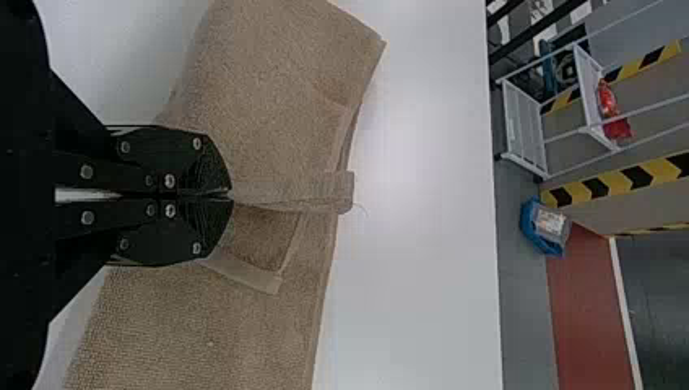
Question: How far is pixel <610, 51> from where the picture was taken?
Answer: 6.9ft.

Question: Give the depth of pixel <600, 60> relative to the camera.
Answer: 7.0ft.

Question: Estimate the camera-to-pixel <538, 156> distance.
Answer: 7.1ft.

